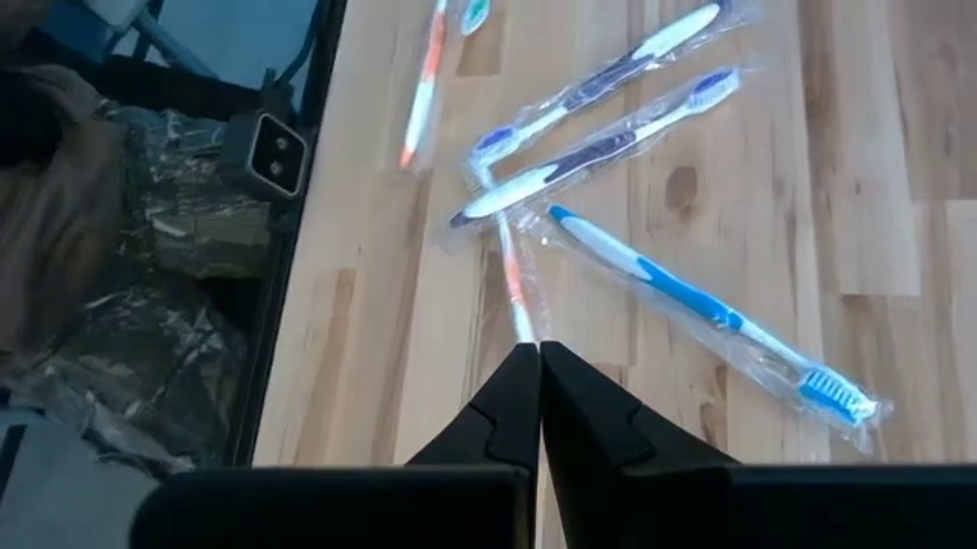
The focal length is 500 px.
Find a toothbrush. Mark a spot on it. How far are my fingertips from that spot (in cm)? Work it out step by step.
Where the fingertips would meet: at (547, 359), depth ≈ 10.9 cm
Toothbrush: at (588, 157), depth ≈ 29.5 cm
Ahead = object depth - fingertip depth = 29.5 - 10.9 = 18.6 cm
Right of the fingertips ≈ 4.3 cm
Down from the fingertips ≈ -8.8 cm
Distance = √(ahead² + right² + down²) = √(18.6² + 4.3² + (-8.8)²) = 21.0 cm
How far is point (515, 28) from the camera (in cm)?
33.9
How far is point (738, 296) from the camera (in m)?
0.256
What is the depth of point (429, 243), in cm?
31.1
